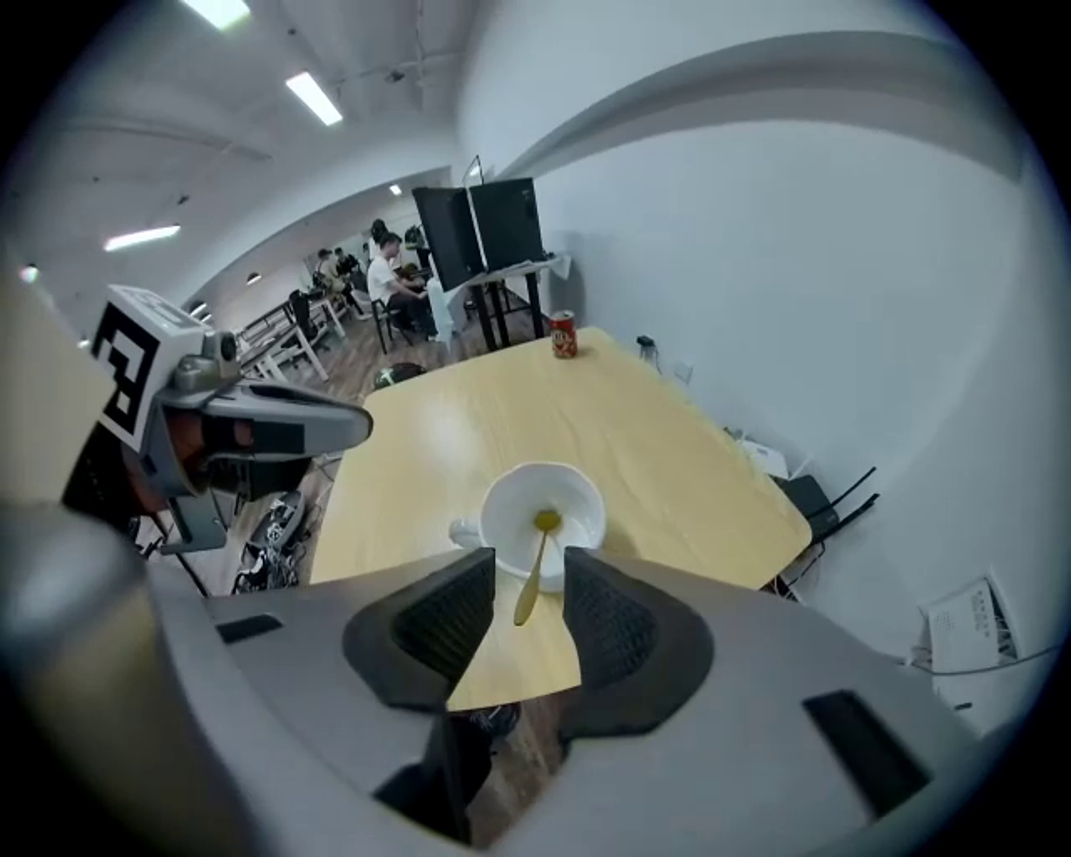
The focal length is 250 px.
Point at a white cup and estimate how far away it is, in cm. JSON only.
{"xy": [579, 502], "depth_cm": 21.6}
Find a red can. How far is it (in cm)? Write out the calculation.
Position in the image: (564, 335)
Edges: (559, 311), (566, 357)
Size in the image = sqrt((566 - 559)**2 + (357 - 311)**2) = 47 px
Actual size ~ 9.3 cm
Distance from the camera = focal length * actual size / size in the image = 250 * 9.3 / 47 = 49.5 cm
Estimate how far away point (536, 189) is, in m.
1.59
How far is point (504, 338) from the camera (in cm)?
210.9
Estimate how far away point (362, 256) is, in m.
3.67
